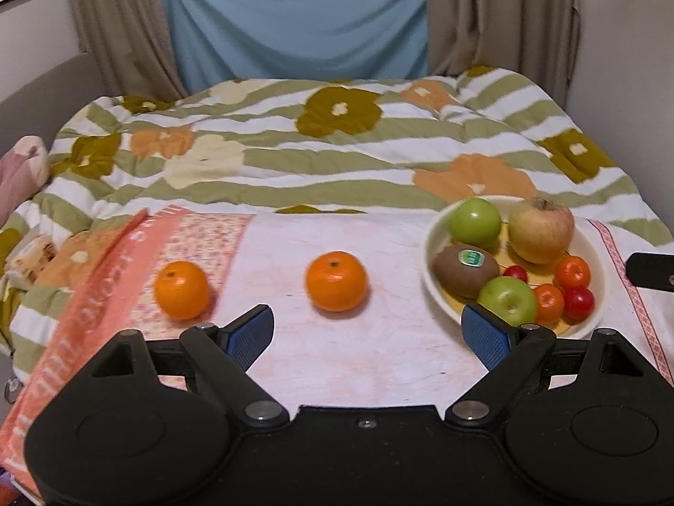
<question>Which direction, left or right as seen in the image, should the orange at (335, 277) be nudged to get it closer to the green apple at (507, 296)?</question>
<answer>right</answer>
<question>If someone named the wrong side of the green apple at (507, 296) for the orange at (335, 277) from the camera's view, which side would a correction say: right or left?</question>
<answer>left</answer>
